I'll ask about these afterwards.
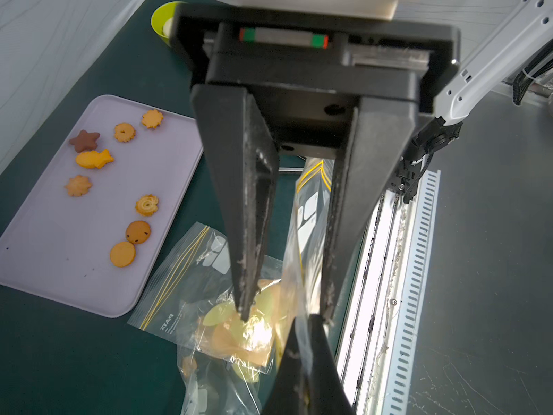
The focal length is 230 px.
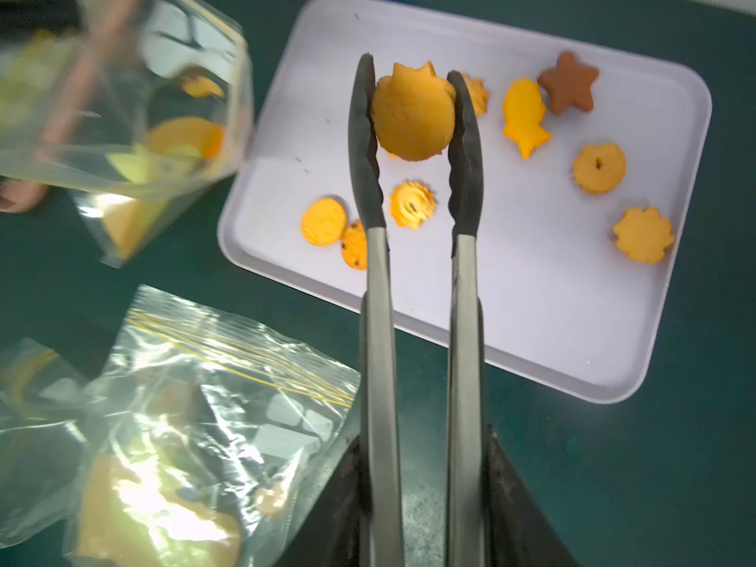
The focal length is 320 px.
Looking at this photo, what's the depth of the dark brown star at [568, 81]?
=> 27.0 cm.
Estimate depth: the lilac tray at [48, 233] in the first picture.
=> 42.9 cm.
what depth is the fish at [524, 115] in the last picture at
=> 27.1 cm.
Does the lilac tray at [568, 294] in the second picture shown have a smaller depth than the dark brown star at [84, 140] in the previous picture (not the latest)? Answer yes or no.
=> Yes.
